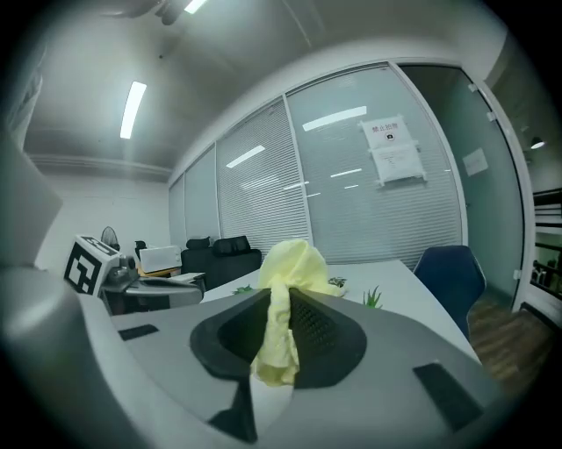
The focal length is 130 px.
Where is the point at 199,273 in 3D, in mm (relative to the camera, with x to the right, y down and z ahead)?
(-795, 498, 1165)

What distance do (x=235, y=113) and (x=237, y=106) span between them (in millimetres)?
132

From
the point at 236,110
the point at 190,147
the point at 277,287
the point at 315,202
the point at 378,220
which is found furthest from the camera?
the point at 190,147

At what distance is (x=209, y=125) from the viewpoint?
1.798m

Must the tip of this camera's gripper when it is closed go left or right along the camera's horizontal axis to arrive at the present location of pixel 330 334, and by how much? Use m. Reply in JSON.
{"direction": "right", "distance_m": 0.035}

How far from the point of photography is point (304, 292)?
0.099 metres

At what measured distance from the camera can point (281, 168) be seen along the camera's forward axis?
3.664ft

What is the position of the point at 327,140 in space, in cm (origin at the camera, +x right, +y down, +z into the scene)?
(37.9, -64.7, 90.0)

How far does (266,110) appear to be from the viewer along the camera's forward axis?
47.67 inches

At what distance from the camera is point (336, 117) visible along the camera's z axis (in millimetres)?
847

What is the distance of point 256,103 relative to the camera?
1267 mm

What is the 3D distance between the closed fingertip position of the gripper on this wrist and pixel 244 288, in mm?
442

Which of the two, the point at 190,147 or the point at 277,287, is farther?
the point at 190,147

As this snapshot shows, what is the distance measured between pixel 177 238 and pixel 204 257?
1802mm

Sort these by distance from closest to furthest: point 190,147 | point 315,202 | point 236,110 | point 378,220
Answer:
point 378,220 < point 315,202 < point 236,110 < point 190,147

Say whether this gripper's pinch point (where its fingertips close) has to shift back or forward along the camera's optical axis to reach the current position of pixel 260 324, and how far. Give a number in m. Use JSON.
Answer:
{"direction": "back", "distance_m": 0.019}

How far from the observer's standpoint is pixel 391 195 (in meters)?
0.705

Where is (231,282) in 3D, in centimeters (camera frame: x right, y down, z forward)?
(-30.4, 37.8, 77.5)

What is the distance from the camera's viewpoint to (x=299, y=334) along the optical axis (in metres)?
0.086

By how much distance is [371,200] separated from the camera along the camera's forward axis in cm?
77.3

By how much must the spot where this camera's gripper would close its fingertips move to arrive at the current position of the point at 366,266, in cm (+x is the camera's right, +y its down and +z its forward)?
(55.2, 21.3, 61.2)

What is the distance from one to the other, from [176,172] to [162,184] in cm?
80.5

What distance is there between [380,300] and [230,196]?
1556mm

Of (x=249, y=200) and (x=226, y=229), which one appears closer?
(x=249, y=200)

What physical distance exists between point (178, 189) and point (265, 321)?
10.856 ft

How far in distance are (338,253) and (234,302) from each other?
3.104 feet
